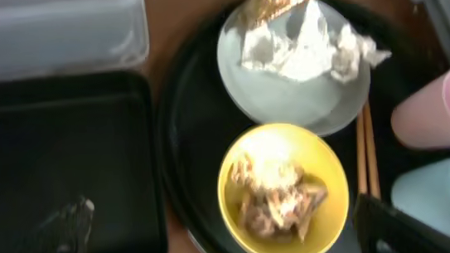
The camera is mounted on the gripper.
[request] Because of the pink cup @ (441, 119), which side of the frame is the risky lane, left or right?
[reply] Right
[request] Which way should a virtual pan shift the view, left or right, so that the pink cup @ (441, 119) drifts toward the edge?
[reply] Left
